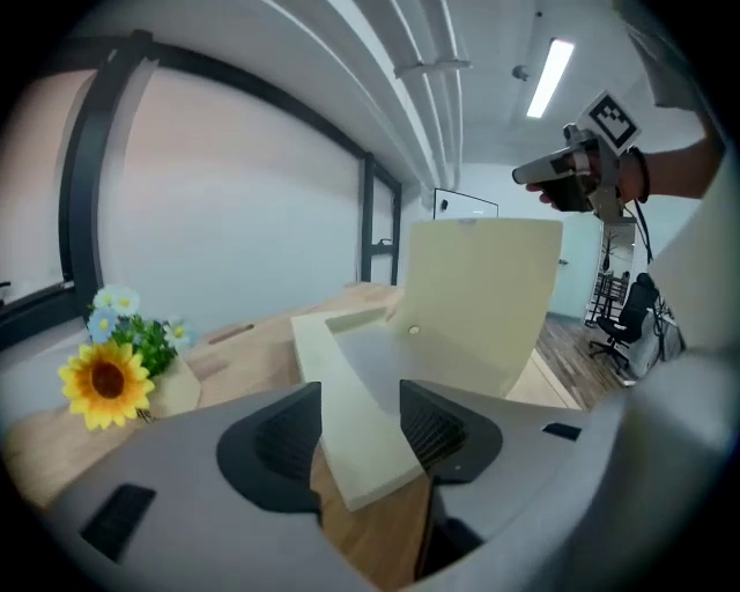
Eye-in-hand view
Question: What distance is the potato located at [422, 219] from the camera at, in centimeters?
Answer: potato not found

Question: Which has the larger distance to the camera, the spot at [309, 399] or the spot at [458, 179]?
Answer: spot at [458, 179]

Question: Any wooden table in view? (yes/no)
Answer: yes

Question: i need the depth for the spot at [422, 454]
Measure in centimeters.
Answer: 7.0

